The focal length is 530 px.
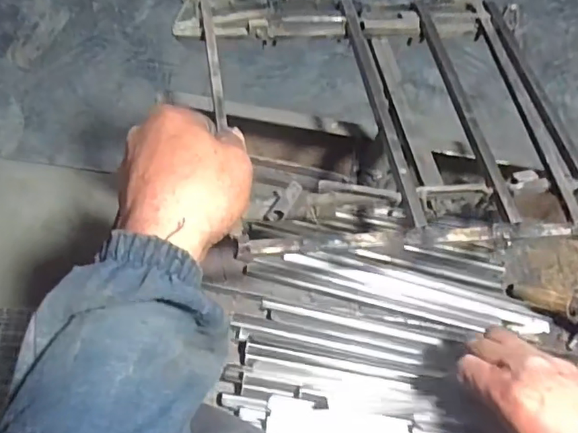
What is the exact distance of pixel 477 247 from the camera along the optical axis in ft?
1.756

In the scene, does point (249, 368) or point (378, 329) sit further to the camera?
point (378, 329)

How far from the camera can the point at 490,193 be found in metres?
0.409

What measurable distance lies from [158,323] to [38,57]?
1.042 m

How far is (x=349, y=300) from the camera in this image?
1.599 ft

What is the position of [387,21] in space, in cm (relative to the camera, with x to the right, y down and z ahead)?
(9.2, -18.4, 49.7)

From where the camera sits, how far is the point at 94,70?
43.25 inches

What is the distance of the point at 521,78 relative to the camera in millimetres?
480

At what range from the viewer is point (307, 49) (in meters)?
1.204

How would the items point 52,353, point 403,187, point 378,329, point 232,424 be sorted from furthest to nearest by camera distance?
1. point 378,329
2. point 403,187
3. point 232,424
4. point 52,353

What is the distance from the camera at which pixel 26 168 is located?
98.0 cm

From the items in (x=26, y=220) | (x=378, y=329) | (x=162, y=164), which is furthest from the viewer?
(x=26, y=220)

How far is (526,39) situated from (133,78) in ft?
3.081

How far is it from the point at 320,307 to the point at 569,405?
20.3 cm

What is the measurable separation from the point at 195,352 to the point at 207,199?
8.3 cm

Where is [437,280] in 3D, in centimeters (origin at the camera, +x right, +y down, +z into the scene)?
(14.1, 6.1, 51.8)

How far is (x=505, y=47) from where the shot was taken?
0.496 meters

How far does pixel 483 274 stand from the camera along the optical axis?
1.707 feet

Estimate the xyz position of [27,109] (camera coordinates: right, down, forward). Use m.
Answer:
(-0.534, -0.219, 1.038)

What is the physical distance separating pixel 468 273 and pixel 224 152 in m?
0.311

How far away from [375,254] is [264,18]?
0.243 metres

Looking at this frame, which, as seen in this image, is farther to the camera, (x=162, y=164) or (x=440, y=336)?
(x=440, y=336)

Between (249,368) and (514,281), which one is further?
(514,281)
